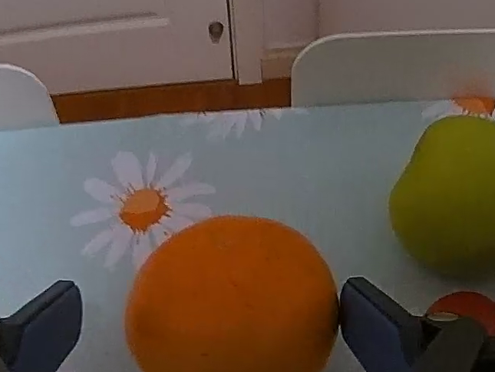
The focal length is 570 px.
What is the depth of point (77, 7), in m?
1.206
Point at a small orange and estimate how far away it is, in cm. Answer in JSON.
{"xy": [233, 306], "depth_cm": 13.0}
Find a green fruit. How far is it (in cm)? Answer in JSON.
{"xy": [463, 202], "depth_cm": 16.1}
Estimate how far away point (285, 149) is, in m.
0.231
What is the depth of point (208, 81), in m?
1.386
